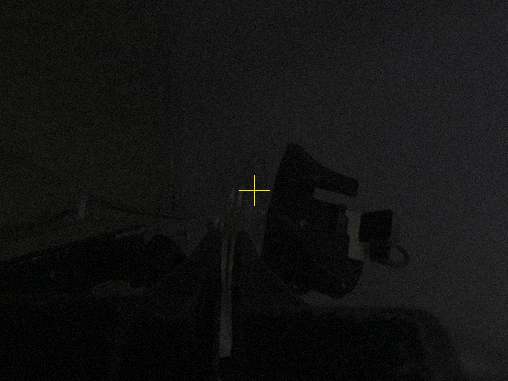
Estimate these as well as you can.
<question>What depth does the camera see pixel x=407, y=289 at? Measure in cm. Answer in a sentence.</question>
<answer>Pixel x=407, y=289 sits about 76.1 cm away.</answer>
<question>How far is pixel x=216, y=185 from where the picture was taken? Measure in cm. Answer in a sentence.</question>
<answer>That's 88.5 cm.</answer>
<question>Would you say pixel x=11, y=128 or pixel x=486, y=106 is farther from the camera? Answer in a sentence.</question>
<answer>That's pixel x=486, y=106.</answer>
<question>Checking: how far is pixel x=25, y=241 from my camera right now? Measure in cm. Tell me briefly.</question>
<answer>Looks like 49.5 cm.</answer>
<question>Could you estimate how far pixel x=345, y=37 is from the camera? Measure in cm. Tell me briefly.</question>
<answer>Depth: 76.1 cm.</answer>
